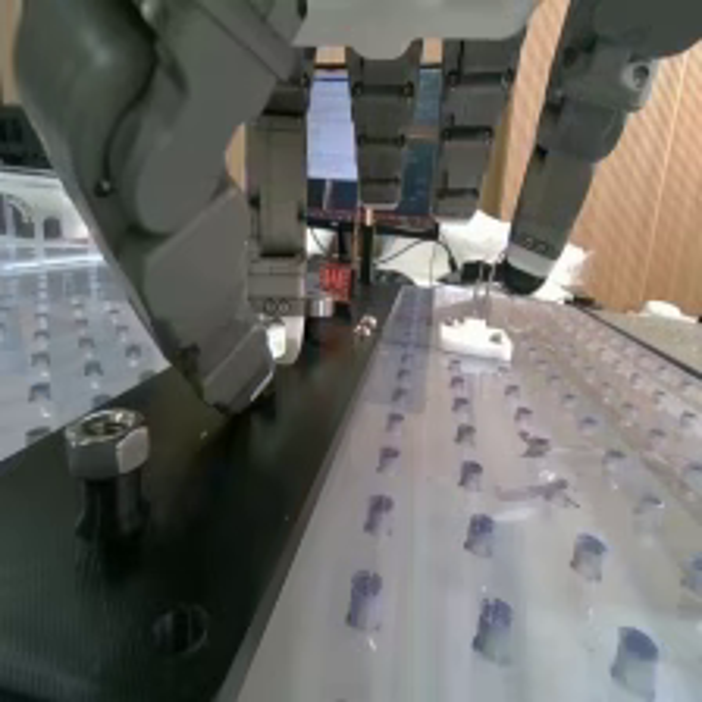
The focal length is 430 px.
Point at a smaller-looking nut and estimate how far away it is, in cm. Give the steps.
Location: (104, 443)
Endpoints: (108, 412), (108, 477)
Size in the image = 477 - 412 = 65 px
Actual size ≈ 1.2 cm
Depth = focal length · actual size / size in the image = 430 · 1.2 / 65 = 7.9 cm
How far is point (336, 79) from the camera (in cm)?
108.8
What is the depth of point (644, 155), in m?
2.239
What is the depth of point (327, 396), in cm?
14.3
